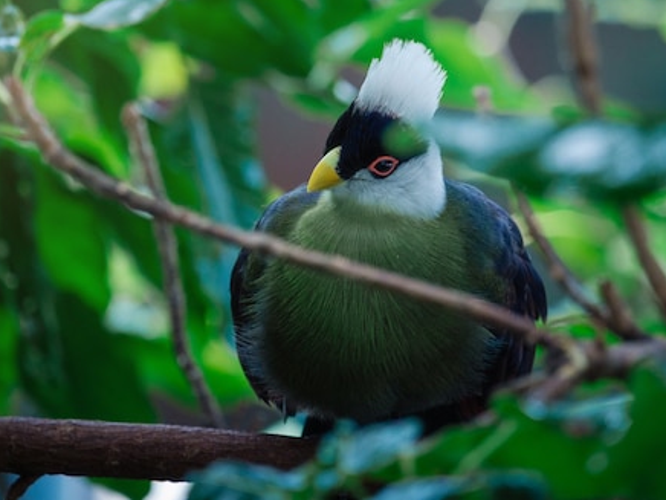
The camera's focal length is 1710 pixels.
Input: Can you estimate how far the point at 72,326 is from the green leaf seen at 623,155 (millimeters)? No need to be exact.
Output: 541 millimeters
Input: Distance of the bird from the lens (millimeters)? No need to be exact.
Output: 920 millimeters
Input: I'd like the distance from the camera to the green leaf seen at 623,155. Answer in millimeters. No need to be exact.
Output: 601 millimeters
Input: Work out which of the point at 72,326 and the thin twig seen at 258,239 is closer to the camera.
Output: The thin twig seen at 258,239
